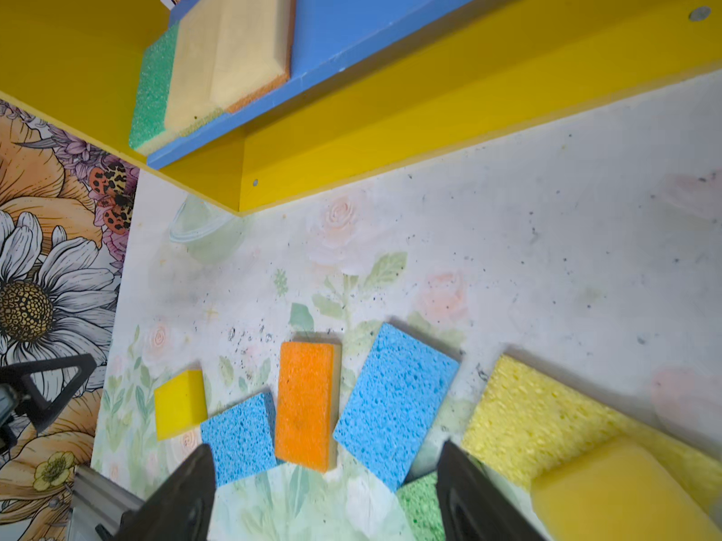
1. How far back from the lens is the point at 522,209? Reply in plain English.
Along the camera's viewing axis, the point at 522,209 is 276 millimeters out.
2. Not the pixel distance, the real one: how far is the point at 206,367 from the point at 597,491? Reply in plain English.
The direct distance between the point at 206,367 and the point at 597,491 works out to 424 millimeters.
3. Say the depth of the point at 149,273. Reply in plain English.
The point at 149,273 appears at a camera distance of 530 millimeters.
